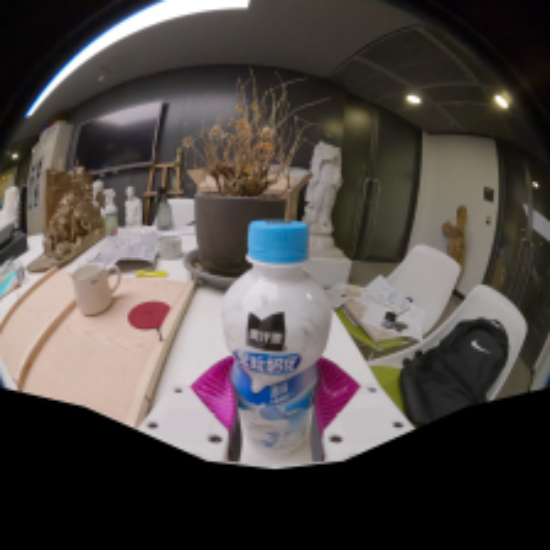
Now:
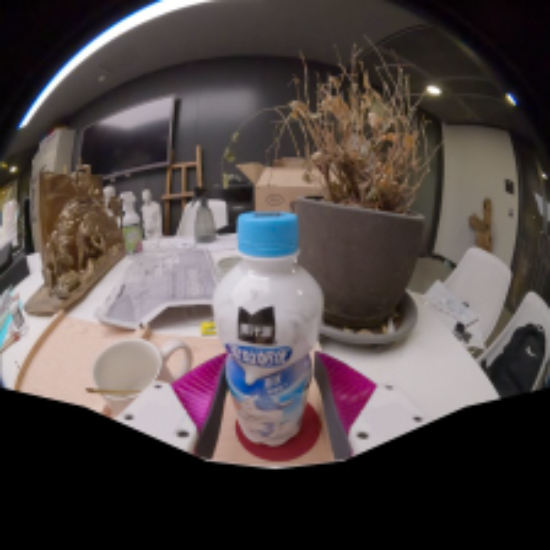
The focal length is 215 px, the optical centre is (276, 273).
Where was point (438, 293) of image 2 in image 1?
[380, 287]
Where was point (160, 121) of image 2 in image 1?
[148, 123]
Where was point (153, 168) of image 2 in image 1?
[138, 166]
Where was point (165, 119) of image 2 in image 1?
[153, 121]
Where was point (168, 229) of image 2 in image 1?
[147, 222]
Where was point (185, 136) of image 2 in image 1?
[169, 138]
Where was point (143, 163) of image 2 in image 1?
[130, 161]
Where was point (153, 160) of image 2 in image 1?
[139, 159]
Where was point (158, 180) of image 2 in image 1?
[142, 178]
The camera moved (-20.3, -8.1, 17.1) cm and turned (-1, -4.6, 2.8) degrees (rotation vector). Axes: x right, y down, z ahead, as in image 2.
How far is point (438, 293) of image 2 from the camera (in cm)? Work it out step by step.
Same point in image 1: (380, 287)
Lens distortion: too large to triangulate
Depth by eye ~ 91.0 cm
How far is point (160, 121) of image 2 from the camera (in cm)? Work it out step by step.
Same point in image 1: (148, 123)
Lens distortion: too large to triangulate
Depth by eye ~ 161.8 cm
